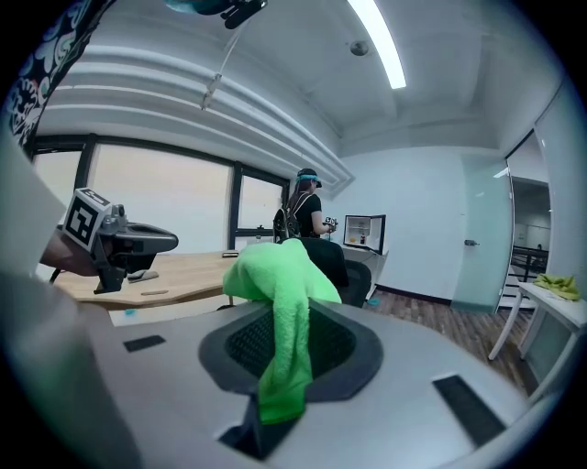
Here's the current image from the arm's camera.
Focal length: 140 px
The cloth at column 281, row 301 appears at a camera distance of 4 in.
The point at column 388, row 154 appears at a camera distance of 75 in.
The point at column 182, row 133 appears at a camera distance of 33 in.
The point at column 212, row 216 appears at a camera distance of 56 in.
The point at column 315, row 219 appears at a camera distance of 44 in.
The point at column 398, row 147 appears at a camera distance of 69 in.
